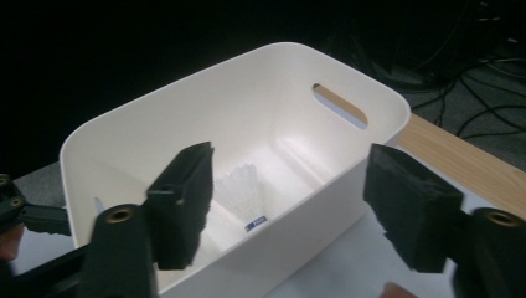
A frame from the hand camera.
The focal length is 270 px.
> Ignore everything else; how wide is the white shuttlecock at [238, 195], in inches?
2.1 in
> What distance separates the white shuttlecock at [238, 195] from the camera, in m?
0.348 m
